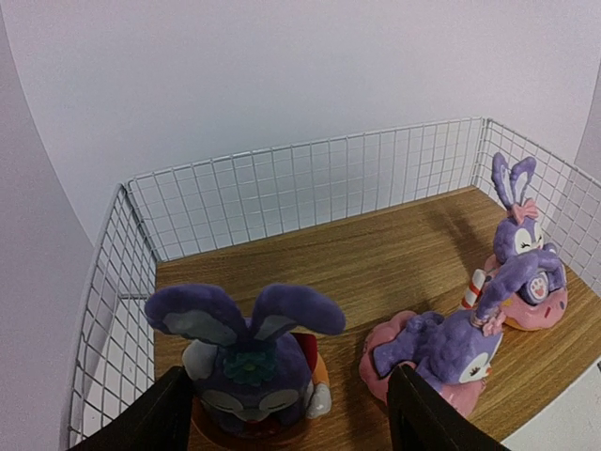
Find how much deeper pixel column 346, row 12 is than pixel column 517, row 265 in this image.
32.5 centimetres
Can you tell if pixel column 500, row 349 is closer to the camera than pixel column 302, row 98?
Yes
How much more distant from the viewpoint is pixel column 371, row 77 than pixel column 145, row 410?
40.1 centimetres
Tell me how far into the scene pixel column 405, row 145 sits, measured from the camera.
54.5 centimetres
Please estimate how far pixel column 405, row 145 lies from pixel column 371, row 77.
14.5 centimetres
From pixel column 517, row 265, how far is pixel column 145, row 410?
10.8 centimetres
